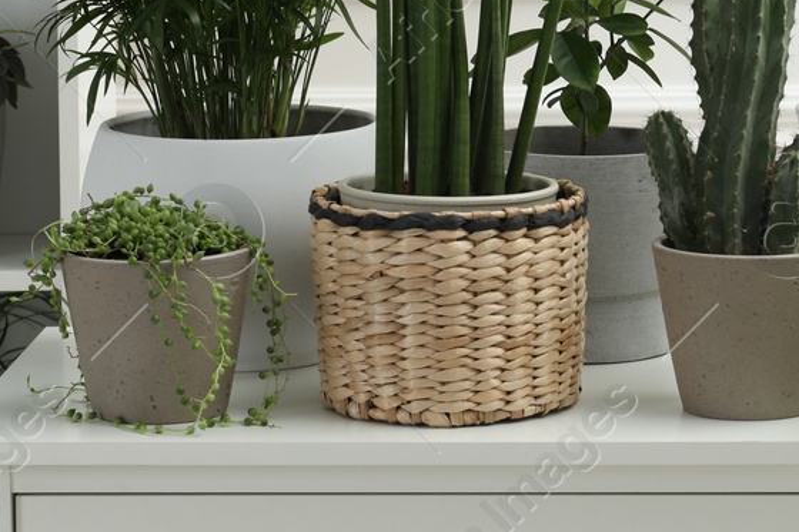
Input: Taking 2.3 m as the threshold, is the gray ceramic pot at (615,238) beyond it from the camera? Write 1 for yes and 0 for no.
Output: 0
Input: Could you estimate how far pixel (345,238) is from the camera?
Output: It's 1.59 m away.
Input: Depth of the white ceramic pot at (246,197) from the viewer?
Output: The depth is 1.67 m.
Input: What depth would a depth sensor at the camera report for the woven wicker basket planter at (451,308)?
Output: Estimated at 1.59 m.
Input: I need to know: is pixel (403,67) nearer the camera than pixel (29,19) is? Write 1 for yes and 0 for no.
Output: 1
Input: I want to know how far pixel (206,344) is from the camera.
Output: The camera is 1.59 m from pixel (206,344).
